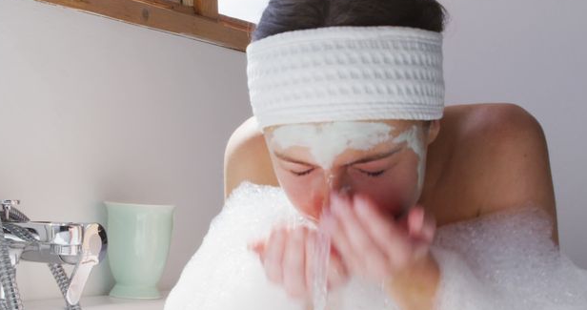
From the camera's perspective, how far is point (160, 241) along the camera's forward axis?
5.43 ft

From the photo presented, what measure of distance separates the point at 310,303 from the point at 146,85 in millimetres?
918

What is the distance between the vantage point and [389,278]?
91cm

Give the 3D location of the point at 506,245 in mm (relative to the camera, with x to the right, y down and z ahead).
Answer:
(297, 127, 1138)

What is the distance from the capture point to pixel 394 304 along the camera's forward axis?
1.04 m

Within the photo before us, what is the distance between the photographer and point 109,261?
5.54 feet

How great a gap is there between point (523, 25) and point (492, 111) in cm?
136

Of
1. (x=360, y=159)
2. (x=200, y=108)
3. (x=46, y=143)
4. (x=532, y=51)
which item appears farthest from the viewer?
(x=532, y=51)

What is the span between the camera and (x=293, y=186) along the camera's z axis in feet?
3.22

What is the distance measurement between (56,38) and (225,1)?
788 mm

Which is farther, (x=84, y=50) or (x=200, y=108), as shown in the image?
(x=200, y=108)

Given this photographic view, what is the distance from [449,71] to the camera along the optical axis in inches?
105

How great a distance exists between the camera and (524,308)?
105 cm

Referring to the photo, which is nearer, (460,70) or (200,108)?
(200,108)

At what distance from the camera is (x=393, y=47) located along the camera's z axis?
0.96 m

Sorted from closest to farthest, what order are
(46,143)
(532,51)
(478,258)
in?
(478,258) → (46,143) → (532,51)

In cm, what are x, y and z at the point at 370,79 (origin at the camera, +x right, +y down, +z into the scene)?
(9, -9, 94)

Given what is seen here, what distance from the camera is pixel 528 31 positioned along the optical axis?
252 cm

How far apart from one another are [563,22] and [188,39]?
1.17 m

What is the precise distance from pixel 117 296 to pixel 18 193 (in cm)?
30

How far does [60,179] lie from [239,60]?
2.38 ft

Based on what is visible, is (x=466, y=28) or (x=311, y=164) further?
(x=466, y=28)

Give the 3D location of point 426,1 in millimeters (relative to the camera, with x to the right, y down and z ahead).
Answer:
(169, -195, 1044)
